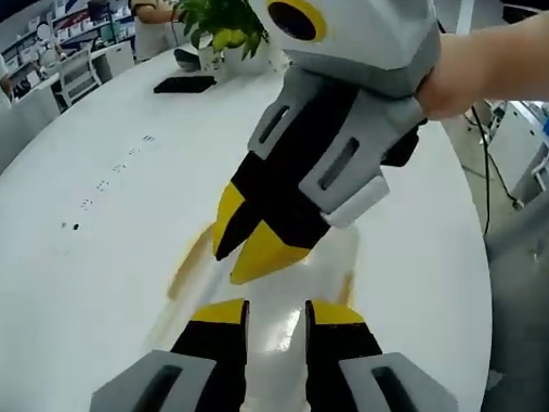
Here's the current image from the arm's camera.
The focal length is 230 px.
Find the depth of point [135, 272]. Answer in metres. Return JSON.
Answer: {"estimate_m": 0.209}
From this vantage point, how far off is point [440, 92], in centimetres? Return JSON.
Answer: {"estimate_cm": 7.9}
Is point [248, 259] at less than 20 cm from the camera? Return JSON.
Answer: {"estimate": true}
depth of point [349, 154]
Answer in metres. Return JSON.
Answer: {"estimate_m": 0.097}
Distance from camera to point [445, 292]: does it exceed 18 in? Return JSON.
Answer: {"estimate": false}
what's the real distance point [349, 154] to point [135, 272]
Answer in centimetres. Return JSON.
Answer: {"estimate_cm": 23.6}
